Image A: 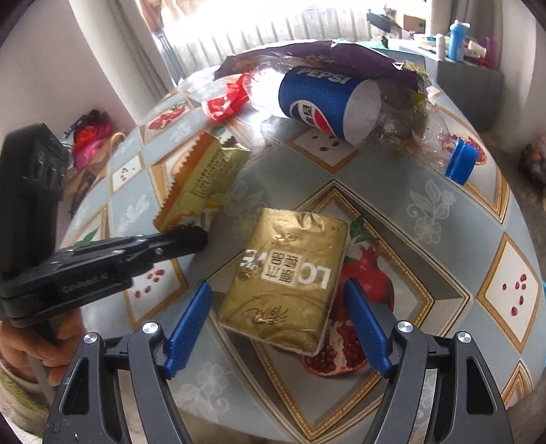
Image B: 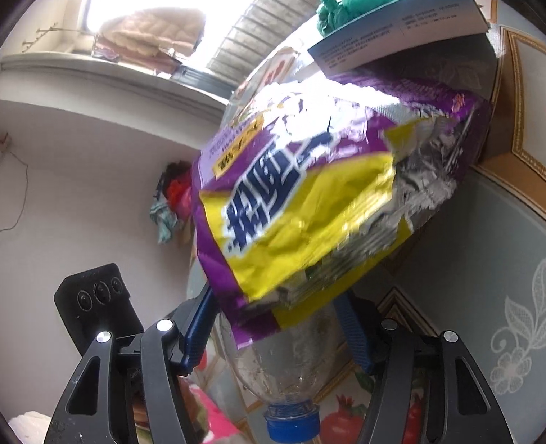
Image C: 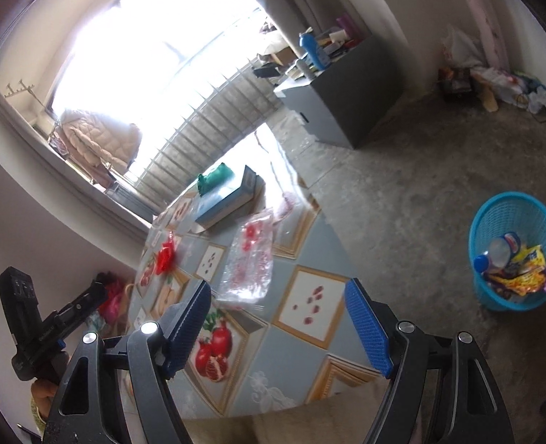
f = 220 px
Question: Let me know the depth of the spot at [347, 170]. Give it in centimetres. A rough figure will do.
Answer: 94

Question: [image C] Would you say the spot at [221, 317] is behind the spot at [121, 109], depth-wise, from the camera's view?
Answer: No

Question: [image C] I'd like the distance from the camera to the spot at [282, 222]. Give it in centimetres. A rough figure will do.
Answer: 29

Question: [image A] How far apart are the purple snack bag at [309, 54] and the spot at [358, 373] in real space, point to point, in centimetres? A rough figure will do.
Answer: 21

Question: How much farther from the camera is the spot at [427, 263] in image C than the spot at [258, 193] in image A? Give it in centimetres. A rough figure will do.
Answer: 34

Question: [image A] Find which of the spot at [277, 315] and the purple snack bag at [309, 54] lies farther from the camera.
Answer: purple snack bag at [309, 54]

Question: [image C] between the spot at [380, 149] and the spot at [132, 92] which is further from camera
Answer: spot at [132, 92]

